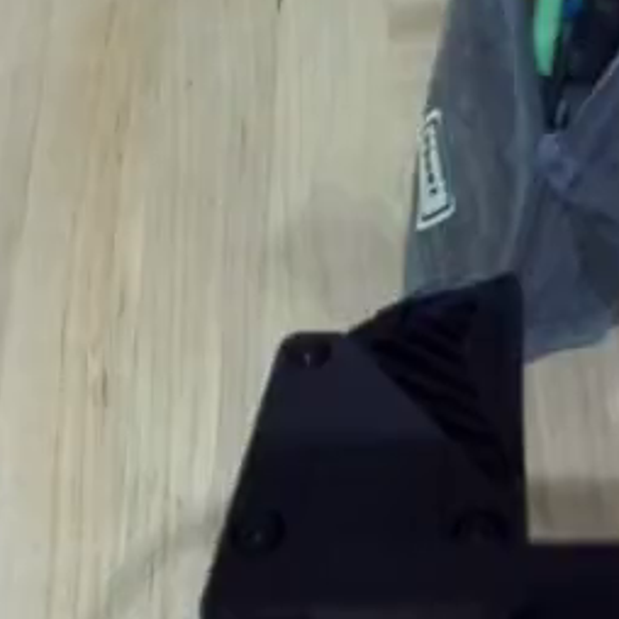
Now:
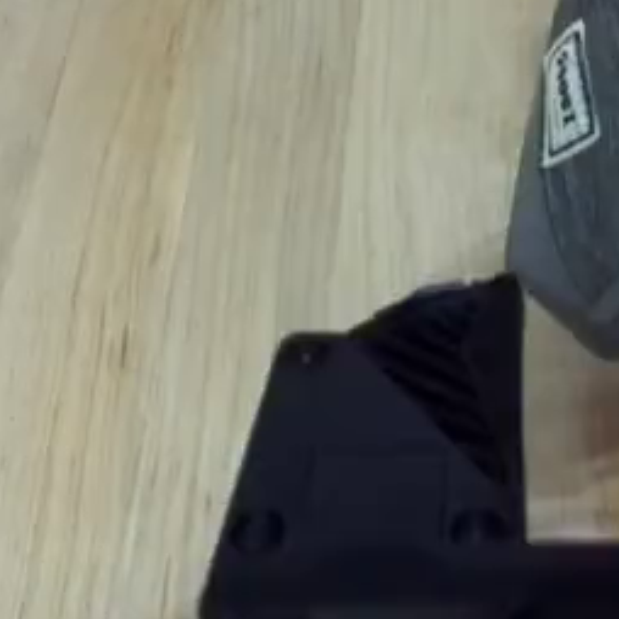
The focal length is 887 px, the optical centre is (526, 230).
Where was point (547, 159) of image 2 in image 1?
[420, 223]
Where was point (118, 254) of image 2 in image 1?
[92, 310]
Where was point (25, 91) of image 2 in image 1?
[3, 174]
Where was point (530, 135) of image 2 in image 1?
[414, 190]
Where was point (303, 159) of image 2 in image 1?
[234, 217]
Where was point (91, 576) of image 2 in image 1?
[96, 565]
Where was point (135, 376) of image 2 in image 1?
[114, 409]
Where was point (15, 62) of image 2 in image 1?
out of view
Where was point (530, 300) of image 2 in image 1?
hidden
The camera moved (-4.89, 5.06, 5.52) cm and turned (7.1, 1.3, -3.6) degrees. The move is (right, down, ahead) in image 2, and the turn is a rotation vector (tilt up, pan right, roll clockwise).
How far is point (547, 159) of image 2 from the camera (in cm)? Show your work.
Match in image 1: (420, 223)
Lens distortion: small
Without the rotation = (420, 223) rotated by (-7.1, -1.3, 3.6) degrees = (396, 326)
Parallax in y = 326 − 159 = 167 px
Pixels from centre = 326 − 230 = 96 px
Depth = (focal length × move down − pixels from centre × move ahead) ÷ parallax = (887 × 5.06 − 96 × 5.52) ÷ 167 = (4488.22 − 529.92) ÷ 167 = 3958.3 ÷ 167 = 23.7 cm
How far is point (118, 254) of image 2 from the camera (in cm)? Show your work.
Match in image 1: (92, 310)
Lens distortion: small
Without the rotation = (92, 310) rotated by (-7.1, -1.3, 3.6) degrees = (51, 395)
Parallax in y = 395 − 254 = 141 px
Pixels from centre = 395 − 230 = 165 px
Depth = (focal length × move down − pixels from centre × move ahead) ÷ parallax = (887 × 5.06 − 165 × 5.52) ÷ 141 = (4488.22 − 910.8) ÷ 141 = 3577.42 ÷ 141 = 25.4 cm
